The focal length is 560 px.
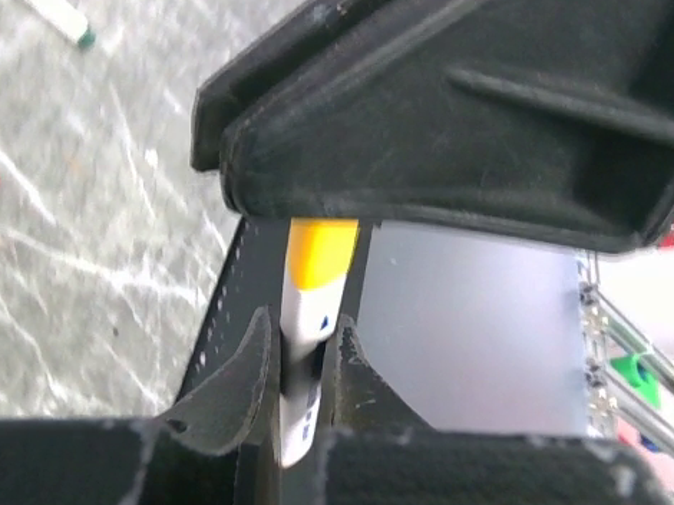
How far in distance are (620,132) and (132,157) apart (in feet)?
1.03

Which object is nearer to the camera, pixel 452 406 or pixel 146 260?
pixel 146 260

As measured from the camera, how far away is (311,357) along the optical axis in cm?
10.7

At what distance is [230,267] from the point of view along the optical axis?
382 mm

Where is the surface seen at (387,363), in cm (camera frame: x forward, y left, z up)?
(45.3, -4.1, -9.0)

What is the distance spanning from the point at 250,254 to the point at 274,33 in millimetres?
314

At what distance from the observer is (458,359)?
523mm

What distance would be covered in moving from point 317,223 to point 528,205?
3.9 centimetres

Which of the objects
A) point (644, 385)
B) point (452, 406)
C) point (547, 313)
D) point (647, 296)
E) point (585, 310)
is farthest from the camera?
point (647, 296)

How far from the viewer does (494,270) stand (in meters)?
0.63

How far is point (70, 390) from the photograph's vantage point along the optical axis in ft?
0.94

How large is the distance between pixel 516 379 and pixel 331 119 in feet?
1.86

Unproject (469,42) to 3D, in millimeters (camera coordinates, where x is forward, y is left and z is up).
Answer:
(79, -19, 29)

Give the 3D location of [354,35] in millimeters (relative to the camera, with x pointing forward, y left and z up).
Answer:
(78, -2, 30)

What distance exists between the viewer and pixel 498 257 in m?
0.65

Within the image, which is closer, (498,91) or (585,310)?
(498,91)

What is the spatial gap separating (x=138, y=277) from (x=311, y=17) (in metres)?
0.28

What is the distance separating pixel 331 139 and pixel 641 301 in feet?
4.77

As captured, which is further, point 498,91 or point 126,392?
point 126,392

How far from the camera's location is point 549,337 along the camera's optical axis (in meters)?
0.67

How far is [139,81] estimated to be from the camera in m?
0.38

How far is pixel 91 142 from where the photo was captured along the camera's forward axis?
34.0 cm

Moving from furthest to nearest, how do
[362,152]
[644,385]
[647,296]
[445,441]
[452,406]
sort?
1. [647,296]
2. [644,385]
3. [452,406]
4. [362,152]
5. [445,441]
